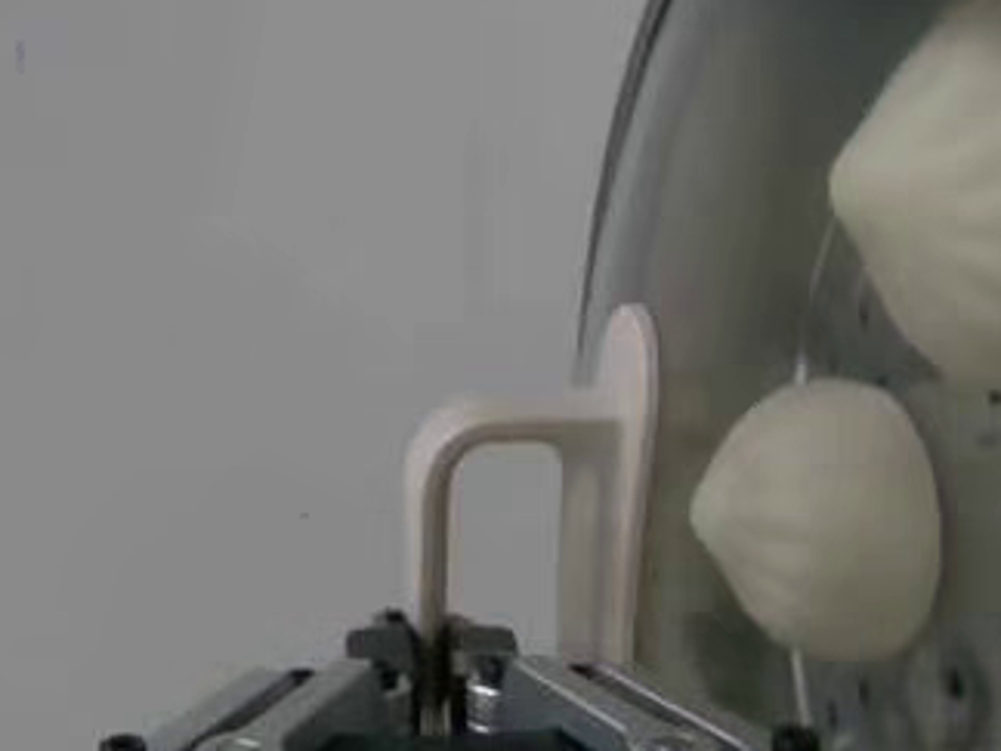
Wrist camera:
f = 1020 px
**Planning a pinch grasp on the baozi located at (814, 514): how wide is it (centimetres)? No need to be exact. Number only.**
6

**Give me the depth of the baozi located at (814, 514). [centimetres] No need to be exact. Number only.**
25

